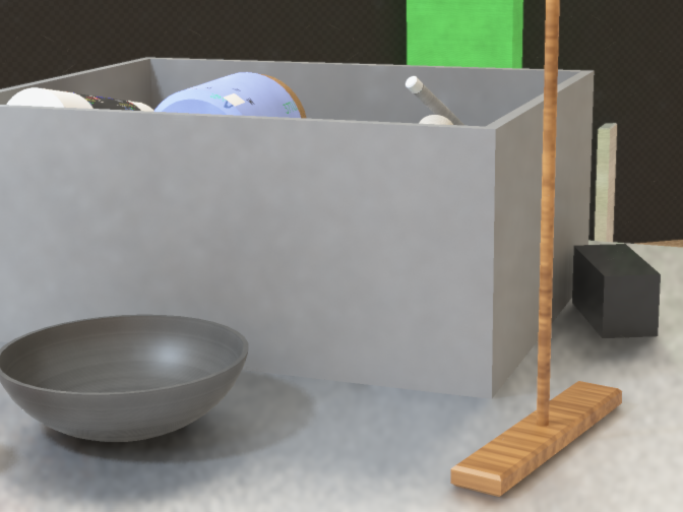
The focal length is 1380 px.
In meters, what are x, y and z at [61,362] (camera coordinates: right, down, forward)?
(-0.176, 0.067, 0.870)

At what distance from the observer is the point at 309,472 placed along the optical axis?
0.76 m

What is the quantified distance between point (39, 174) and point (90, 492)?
287 mm

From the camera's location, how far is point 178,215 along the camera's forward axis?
2.996 ft

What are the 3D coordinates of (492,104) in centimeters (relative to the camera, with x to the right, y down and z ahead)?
(12.2, -12.3, 111.9)

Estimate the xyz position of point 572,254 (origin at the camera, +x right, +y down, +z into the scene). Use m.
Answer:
(0.179, -0.001, 1.069)

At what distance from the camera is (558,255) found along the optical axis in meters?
1.02

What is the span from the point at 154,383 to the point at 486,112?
39.5 centimetres

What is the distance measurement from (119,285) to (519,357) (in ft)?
0.90

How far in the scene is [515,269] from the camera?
89.7 cm

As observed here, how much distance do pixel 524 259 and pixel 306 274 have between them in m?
0.15

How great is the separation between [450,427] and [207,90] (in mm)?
317

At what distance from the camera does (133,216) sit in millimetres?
926

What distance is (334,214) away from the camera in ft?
2.86

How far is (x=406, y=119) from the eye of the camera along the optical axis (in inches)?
45.24

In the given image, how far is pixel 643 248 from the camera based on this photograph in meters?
1.23

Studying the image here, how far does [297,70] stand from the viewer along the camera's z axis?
1174 mm
